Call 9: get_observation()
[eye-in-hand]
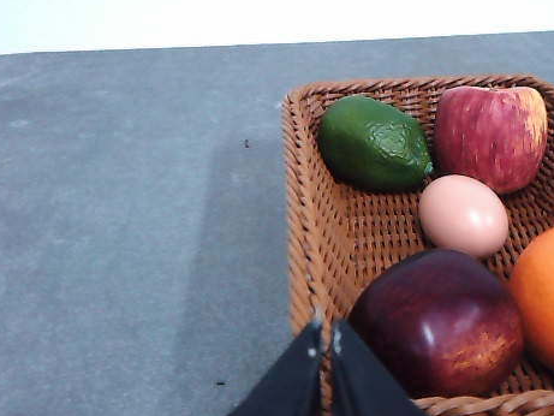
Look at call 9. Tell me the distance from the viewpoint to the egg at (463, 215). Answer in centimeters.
The z-distance from the camera to the egg at (463, 215) is 28.0cm.
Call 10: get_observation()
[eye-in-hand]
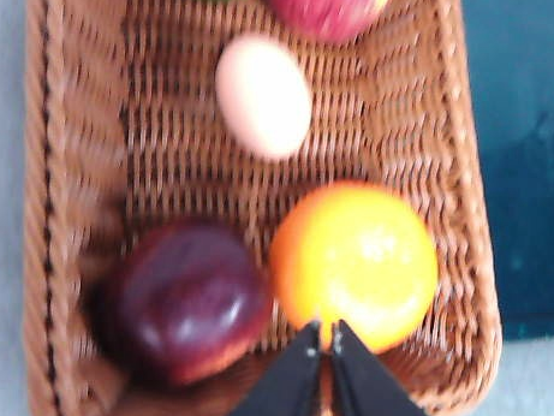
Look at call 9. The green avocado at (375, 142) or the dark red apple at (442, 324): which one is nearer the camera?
Of the green avocado at (375, 142) and the dark red apple at (442, 324), the shallower in depth is the dark red apple.
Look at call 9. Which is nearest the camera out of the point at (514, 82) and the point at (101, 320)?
Between the point at (101, 320) and the point at (514, 82), the nearer to the camera turns out to be the point at (101, 320).
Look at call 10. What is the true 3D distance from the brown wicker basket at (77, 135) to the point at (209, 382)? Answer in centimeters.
The direct distance between the brown wicker basket at (77, 135) and the point at (209, 382) works out to 11.7cm.
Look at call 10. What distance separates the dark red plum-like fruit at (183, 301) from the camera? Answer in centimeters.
As far as I can tell, the dark red plum-like fruit at (183, 301) is 20.4cm from the camera.
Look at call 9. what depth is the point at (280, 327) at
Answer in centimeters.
The point at (280, 327) is at a depth of 28.8cm.
